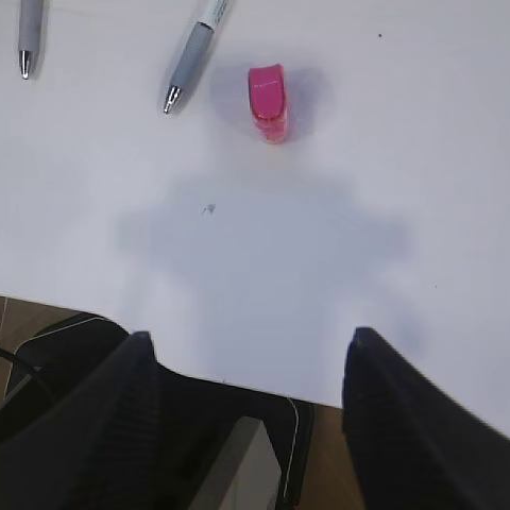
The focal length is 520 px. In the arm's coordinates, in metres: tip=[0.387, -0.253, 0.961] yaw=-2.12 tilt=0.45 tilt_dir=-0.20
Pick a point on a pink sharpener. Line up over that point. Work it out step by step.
Pink sharpener: pixel (265, 80)
Spot straight below the gripper: (290, 276)
Error right in the picture ≈ -0.012 m
Error up in the picture ≈ 0.105 m
Picture right, in the arm's axes = (cos(yaw), sin(yaw)) = (cos(-2.12), sin(-2.12)) = (-0.522, -0.853)
Picture up, in the arm's axes = (-sin(yaw), cos(yaw)) = (0.853, -0.522)
Move = error right * picture right + error up * picture up = -0.012 * (-0.522, -0.853) + 0.105 * (0.853, -0.522) = (0.096, -0.045) m
New position = tip + move = (0.387, -0.253) + (0.096, -0.045) = (0.483, -0.298) m
Distance to move = sqrt(0.096^2 + (-0.045)^2) = 0.106 m
Lined up already (within 0.02 m)? 0.106 >= 0.02, so no
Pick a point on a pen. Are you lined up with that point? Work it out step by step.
Pen: pixel (199, 41)
Spot straight below the gripper: (290, 276)
Error right in the picture ≈ -0.053 m
Error up in the picture ≈ 0.136 m
Picture right, in the arm's axes = (cos(yaw), sin(yaw)) = (cos(-2.12), sin(-2.12)) = (-0.522, -0.853)
Picture up, in the arm's axes = (-sin(yaw), cos(yaw)) = (0.853, -0.522)
Move = error right * picture right + error up * picture up = -0.053 * (-0.522, -0.853) + 0.136 * (0.853, -0.522) = (0.144, -0.026) m
New position = tip + move = (0.387, -0.253) + (0.144, -0.026) = (0.531, -0.279) m
Distance to move = sqrt(0.144^2 + (-0.026)^2) = 0.146 m
Lined up (within 0.02 m)? 0.146 >= 0.02, so no
